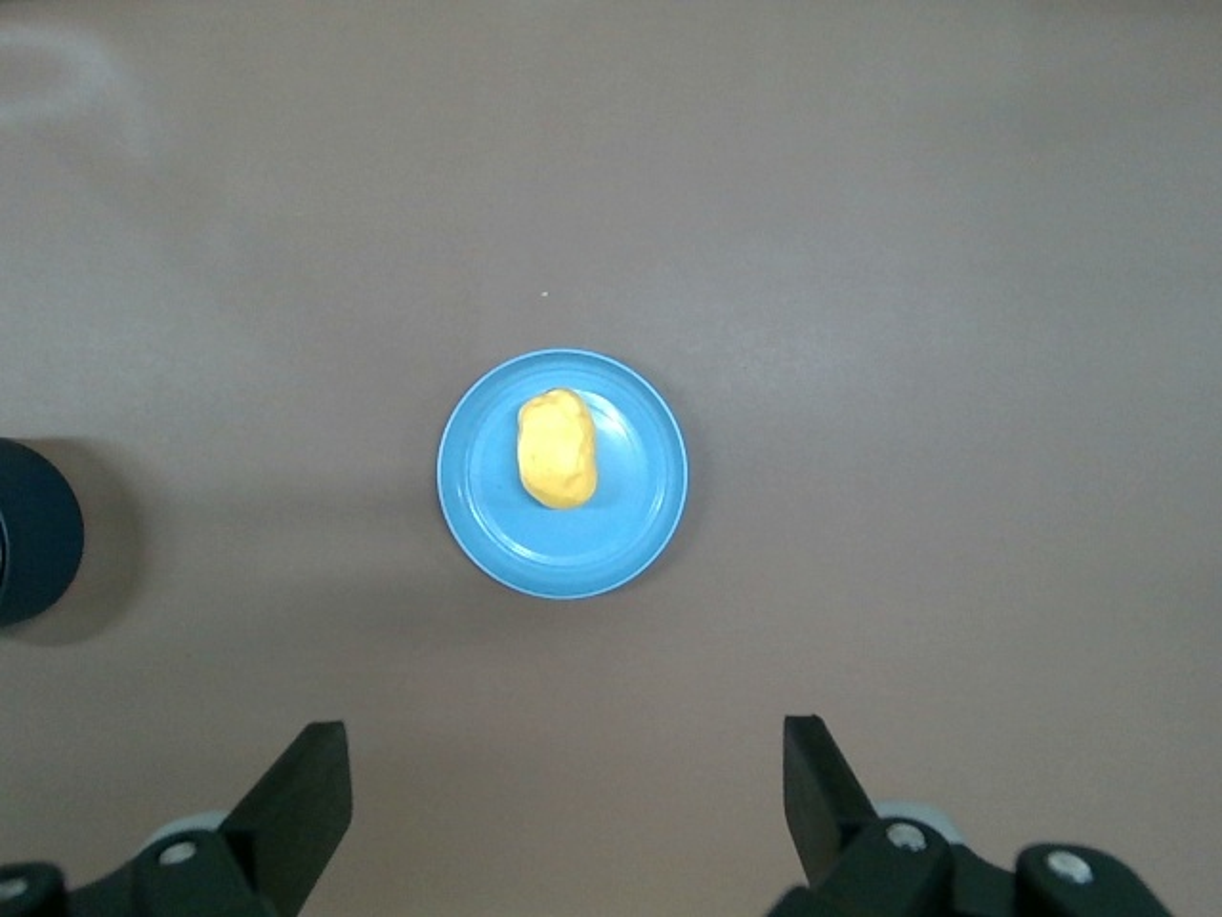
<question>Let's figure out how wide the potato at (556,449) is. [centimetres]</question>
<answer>About 6.1 cm.</answer>
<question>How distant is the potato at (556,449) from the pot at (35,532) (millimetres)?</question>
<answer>About 404 mm.</answer>
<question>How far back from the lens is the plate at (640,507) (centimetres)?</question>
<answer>About 59.4 cm.</answer>
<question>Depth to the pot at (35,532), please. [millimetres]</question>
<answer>About 559 mm.</answer>
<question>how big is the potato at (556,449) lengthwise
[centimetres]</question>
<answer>About 9.1 cm.</answer>
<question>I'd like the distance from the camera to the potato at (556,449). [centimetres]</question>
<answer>About 55.5 cm.</answer>
